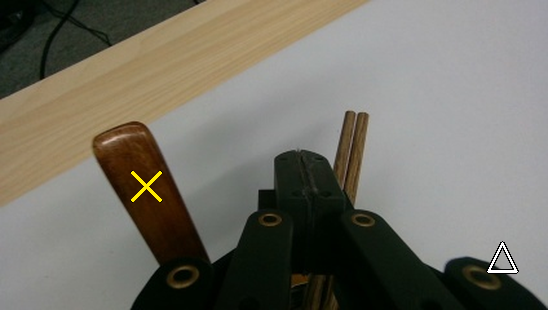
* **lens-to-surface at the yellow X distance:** 3 inches
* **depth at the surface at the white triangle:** 6 inches
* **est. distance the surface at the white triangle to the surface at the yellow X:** 7 inches
